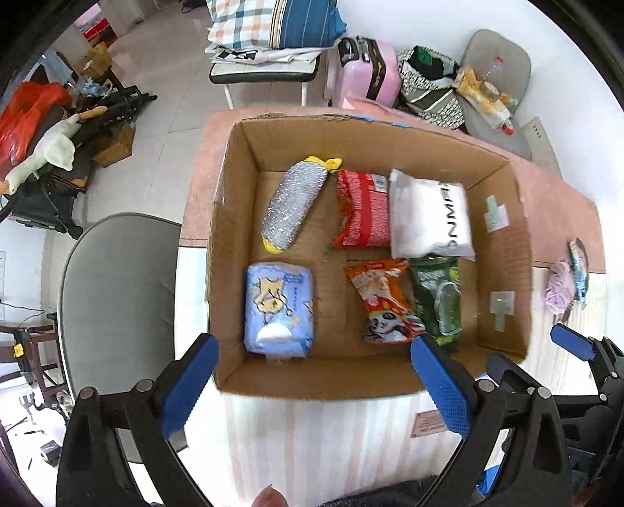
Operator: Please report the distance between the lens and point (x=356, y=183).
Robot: About 26.6 centimetres.
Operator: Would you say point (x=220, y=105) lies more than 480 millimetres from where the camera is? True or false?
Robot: True.
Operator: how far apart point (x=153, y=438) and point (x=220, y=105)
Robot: About 153.5 centimetres.
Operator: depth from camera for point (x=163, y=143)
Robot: About 106.4 centimetres.
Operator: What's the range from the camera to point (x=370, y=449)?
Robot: About 26.9 centimetres.
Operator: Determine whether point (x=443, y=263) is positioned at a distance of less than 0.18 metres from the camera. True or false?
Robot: False.
